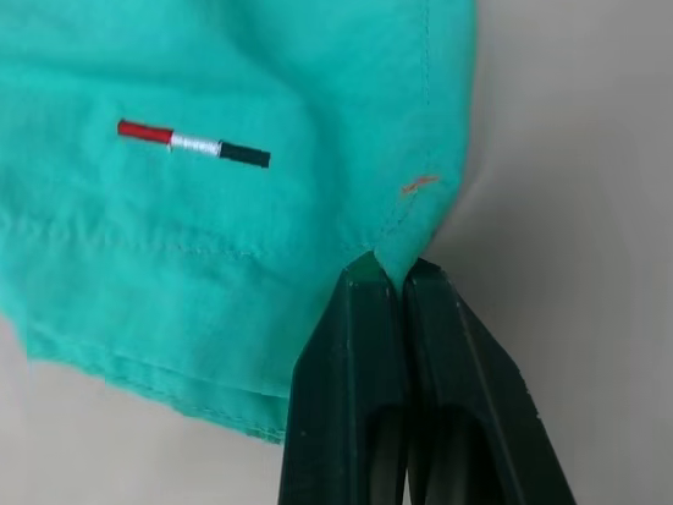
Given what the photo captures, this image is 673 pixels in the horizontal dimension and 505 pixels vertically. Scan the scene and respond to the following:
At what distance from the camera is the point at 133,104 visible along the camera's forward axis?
115mm

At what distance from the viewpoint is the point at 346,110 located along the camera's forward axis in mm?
106

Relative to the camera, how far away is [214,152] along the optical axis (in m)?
0.11

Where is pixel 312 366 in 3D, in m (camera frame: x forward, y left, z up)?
(0.067, 0.003, -0.016)

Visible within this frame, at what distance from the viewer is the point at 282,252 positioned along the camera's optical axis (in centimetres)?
10.2

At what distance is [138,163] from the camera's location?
113mm

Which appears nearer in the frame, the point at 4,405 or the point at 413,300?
the point at 413,300

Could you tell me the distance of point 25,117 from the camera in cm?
12.0

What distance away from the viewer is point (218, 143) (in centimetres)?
10.9

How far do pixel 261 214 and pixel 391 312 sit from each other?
0.147 ft

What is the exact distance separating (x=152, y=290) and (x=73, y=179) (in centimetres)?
3.6

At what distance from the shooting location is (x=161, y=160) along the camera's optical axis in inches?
4.40

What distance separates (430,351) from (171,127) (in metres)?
0.08

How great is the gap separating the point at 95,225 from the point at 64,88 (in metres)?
0.04

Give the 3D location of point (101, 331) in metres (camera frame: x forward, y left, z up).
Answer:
(0.108, 0.053, -0.018)

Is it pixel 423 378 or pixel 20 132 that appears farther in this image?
pixel 20 132

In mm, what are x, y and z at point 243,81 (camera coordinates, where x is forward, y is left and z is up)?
(110, 21, 39)

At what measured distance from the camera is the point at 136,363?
0.11 meters

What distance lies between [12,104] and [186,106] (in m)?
0.05

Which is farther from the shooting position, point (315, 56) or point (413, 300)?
point (315, 56)

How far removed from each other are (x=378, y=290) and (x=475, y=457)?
0.089ft
